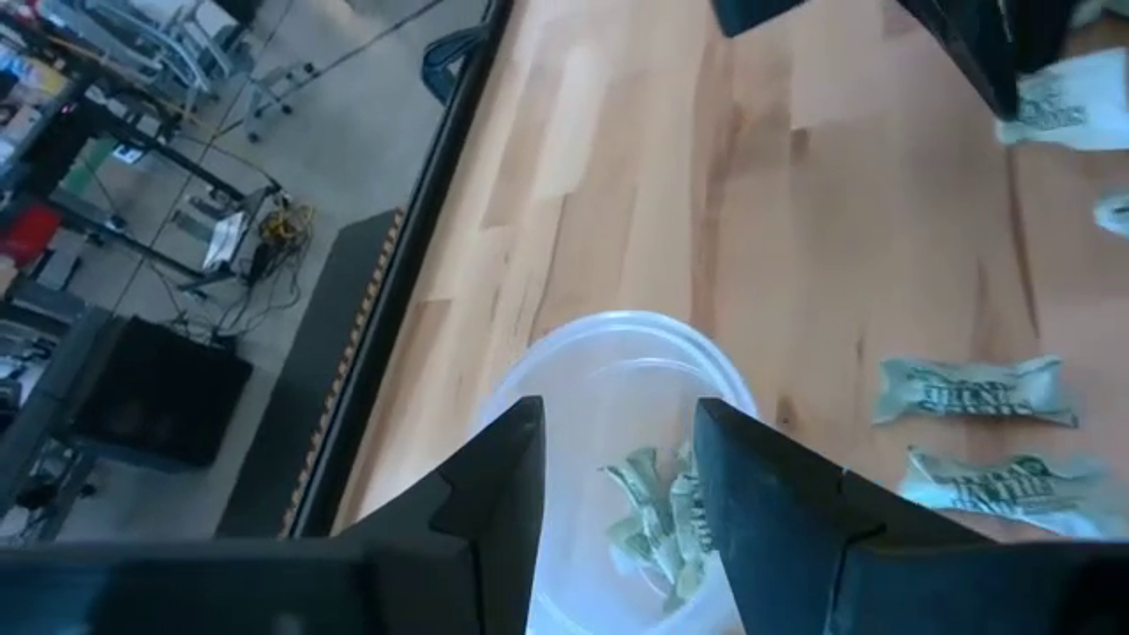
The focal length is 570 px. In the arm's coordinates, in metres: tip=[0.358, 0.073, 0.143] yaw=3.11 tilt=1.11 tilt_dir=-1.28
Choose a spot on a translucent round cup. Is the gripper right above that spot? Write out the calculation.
Translucent round cup: at (621, 369)
Going straight down, the gripper lands at: (805, 578)
Gap right in the picture ≈ -0.033 m
Gap up in the picture ≈ 0.060 m
Picture right, in the arm's axes = (cos(yaw), sin(yaw)) = (cos(3.11), sin(3.11)) = (-1.000, 0.032)
Picture up, in the arm's axes = (-sin(yaw), cos(yaw)) = (-0.032, -1.000)
Move = gap right * picture right + gap up * picture up = -0.033 * (-1.000, 0.032) + 0.060 * (-0.032, -1.000) = (0.031, -0.061) m
Goal = tip + move = (0.358, 0.073) + (0.031, -0.061) = (0.389, 0.012) m
Length of the move = sqrt(0.031^2 + (-0.061)^2) = 0.068 m
Lined up (within 0.02 m)? 0.068 >= 0.02, so no
